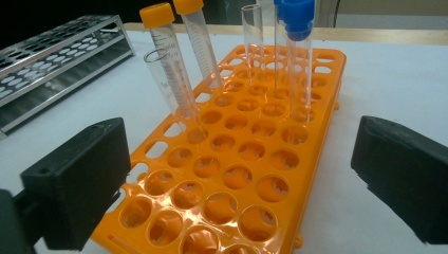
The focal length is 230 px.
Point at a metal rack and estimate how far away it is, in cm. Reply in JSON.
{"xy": [50, 64], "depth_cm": 33.2}
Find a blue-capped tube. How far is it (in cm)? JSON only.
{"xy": [300, 56], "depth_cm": 13.6}
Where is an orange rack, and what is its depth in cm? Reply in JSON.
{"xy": [215, 201], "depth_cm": 13.4}
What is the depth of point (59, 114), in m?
0.32
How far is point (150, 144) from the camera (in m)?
0.17
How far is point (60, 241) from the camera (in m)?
0.06
